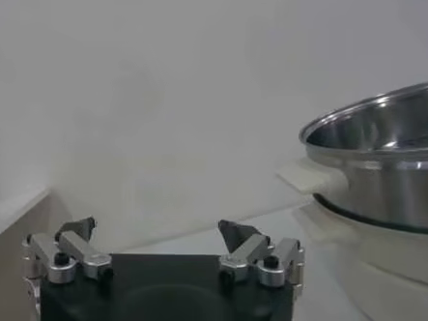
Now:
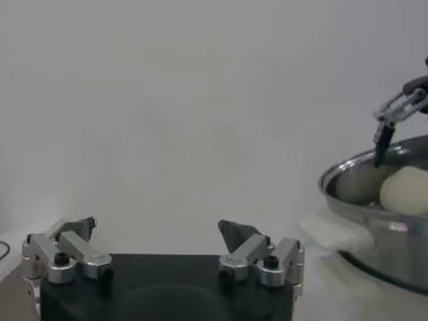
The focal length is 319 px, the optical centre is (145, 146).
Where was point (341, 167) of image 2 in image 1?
[323, 121]
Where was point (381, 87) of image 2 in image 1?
[365, 45]
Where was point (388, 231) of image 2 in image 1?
[363, 171]
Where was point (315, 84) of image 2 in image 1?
[300, 44]
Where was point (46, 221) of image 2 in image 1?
[34, 191]
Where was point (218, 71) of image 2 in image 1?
[203, 32]
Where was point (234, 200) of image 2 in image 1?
[220, 163]
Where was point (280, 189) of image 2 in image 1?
[266, 151]
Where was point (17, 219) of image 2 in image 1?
[6, 189]
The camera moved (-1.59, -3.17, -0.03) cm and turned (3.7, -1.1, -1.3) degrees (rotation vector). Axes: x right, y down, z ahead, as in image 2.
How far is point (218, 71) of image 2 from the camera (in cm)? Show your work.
In image 1: (203, 32)
Lens distortion: small
Without the rotation = (203, 32) rotated by (-3.7, 1.1, 1.3) degrees = (210, 56)
Shift in y = 56 - 71 = -15 px
Pixels from centre = 56 - 146 = -90 px
Depth = (focal length · move down - pixels from centre · move ahead) / shift = (319 · (-3.17) - (-90) · (-0.03)) / (-15) = (-1011.23 - 2.7) / (-15) = -1013.93 / (-15) = 67.6 cm
